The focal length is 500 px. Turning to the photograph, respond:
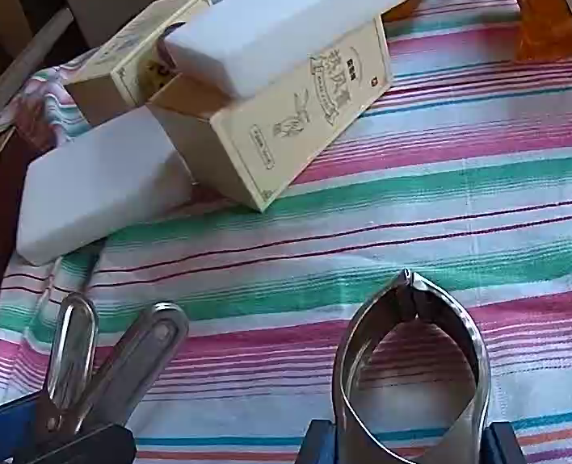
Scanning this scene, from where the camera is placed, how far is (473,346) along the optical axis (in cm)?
11.6

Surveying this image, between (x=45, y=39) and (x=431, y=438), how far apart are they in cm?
110.4

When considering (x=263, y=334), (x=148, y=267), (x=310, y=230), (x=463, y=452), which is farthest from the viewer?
(x=148, y=267)

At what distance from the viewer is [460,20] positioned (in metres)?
0.261

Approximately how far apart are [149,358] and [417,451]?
88 millimetres

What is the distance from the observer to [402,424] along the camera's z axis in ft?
0.419

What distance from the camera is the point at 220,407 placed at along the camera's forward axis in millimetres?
156

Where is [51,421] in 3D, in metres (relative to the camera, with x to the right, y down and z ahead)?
(-0.087, 0.062, 0.154)

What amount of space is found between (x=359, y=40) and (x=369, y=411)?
0.152m

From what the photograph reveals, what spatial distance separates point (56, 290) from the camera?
231 mm

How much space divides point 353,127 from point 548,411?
152 millimetres

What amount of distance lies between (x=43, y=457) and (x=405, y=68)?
0.231m

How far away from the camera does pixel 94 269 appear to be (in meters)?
0.229

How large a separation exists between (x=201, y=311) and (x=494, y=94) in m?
0.156

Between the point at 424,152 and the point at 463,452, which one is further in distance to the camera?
the point at 424,152

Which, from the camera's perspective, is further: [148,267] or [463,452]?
[148,267]

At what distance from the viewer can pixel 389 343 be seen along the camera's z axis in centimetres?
14.5

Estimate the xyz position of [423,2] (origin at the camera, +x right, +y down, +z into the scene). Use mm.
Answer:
(79, -150, 288)

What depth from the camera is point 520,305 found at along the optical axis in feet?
0.445

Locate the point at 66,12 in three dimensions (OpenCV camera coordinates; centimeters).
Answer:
(-53.1, -51.0, 99.5)

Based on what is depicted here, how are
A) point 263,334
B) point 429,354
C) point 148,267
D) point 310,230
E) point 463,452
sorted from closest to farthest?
point 463,452, point 429,354, point 263,334, point 310,230, point 148,267

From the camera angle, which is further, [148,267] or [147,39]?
[147,39]

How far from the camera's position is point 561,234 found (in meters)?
0.146
